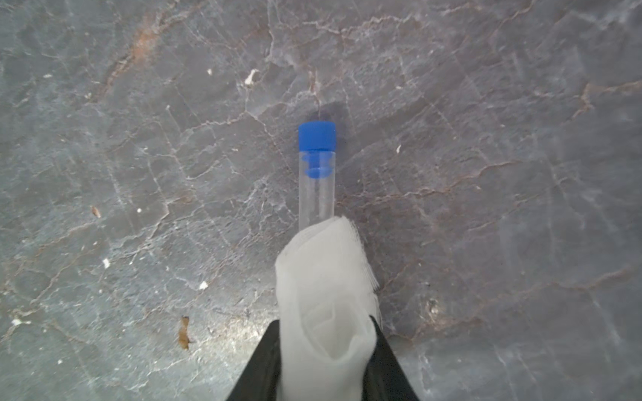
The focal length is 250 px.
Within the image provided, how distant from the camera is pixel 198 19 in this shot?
0.384 ft

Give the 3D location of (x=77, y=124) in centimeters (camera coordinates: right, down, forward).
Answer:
(-12.5, -3.6, 12.7)

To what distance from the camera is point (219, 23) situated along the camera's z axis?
0.381ft

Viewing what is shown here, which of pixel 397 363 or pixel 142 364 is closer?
pixel 397 363

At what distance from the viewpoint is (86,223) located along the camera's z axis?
13.0cm

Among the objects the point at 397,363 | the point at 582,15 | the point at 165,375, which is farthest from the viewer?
the point at 165,375

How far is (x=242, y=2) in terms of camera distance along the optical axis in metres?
0.114

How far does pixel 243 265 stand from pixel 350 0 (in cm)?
12.3

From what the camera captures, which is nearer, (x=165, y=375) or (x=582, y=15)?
(x=582, y=15)

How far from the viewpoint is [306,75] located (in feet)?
0.374

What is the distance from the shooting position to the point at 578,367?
111 millimetres

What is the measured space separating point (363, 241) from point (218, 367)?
95 millimetres

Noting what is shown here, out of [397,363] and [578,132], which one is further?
[578,132]

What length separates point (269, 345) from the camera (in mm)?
78

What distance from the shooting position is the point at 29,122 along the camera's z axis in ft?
0.426

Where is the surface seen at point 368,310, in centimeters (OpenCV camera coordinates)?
(2.0, 4.3, 10.7)

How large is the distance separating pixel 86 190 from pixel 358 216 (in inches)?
5.49

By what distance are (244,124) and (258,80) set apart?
20 millimetres

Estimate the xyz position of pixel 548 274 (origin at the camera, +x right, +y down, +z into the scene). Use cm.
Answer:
(9.7, 2.9, 10.9)

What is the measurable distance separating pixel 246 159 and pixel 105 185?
76 mm

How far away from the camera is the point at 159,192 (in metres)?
0.125

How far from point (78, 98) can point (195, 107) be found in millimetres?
63

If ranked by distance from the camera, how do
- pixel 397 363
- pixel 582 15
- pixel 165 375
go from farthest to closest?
pixel 165 375
pixel 582 15
pixel 397 363
